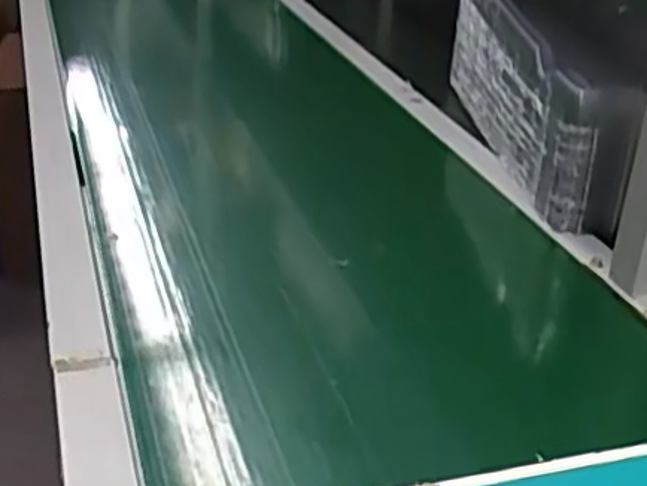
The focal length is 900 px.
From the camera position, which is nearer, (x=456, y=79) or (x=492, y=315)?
(x=492, y=315)

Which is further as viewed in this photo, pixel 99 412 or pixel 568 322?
pixel 568 322

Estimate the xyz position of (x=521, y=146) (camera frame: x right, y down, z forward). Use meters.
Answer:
(0.205, -0.100, 0.930)

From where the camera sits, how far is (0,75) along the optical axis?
7.544 feet

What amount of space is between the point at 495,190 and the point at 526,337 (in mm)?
158

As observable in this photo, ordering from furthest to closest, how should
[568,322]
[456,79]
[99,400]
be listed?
[456,79] > [568,322] > [99,400]

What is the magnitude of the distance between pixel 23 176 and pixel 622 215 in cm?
147.0

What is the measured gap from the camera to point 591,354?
2.823ft

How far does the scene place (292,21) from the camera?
66.18 inches

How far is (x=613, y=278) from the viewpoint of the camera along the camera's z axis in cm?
75.3

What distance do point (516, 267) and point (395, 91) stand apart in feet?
1.385

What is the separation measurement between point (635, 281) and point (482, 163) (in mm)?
294

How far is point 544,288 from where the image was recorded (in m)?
0.890

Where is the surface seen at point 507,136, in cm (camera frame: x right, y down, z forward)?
(19.9, -11.5, 97.3)

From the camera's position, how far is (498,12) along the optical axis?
1.007m

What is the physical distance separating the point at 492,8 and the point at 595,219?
0.334 m

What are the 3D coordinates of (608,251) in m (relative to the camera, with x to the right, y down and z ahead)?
(0.250, 0.007, 0.779)

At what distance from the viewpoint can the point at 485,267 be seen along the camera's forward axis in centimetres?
92.3

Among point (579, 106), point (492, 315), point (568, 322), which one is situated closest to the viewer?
point (579, 106)

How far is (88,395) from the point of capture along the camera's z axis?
64.4cm

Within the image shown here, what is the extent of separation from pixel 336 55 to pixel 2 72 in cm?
113.1

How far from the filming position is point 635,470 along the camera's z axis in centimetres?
53.2

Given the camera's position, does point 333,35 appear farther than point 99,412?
Yes
